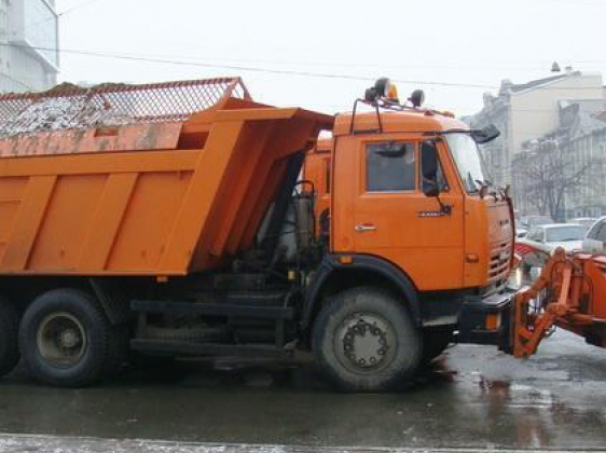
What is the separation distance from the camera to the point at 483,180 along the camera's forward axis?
877cm

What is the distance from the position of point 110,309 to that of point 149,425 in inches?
74.6

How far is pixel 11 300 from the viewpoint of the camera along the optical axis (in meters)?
9.61

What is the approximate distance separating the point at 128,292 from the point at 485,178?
3900 millimetres

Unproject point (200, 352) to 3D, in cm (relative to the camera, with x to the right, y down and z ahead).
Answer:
(-106, 129, 888)

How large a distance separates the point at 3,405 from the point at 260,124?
3706mm

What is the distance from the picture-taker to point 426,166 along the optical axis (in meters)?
8.20

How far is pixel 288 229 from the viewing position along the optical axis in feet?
30.9

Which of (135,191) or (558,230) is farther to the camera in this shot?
(558,230)

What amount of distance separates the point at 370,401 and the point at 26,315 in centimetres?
377

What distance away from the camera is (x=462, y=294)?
8.28m

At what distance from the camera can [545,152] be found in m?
68.4

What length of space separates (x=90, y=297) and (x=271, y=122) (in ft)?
8.77

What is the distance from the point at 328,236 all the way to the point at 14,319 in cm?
363

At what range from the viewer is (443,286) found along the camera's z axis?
321 inches

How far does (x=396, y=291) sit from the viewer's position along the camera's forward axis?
842 centimetres

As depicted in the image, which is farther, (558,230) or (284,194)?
(558,230)

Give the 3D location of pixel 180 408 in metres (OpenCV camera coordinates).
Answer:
(-1.15, 1.71, 8.16)

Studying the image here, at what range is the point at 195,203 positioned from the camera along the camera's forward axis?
8.37 metres

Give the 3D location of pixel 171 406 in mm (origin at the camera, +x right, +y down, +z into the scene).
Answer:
(-1251, 1714, 8268)
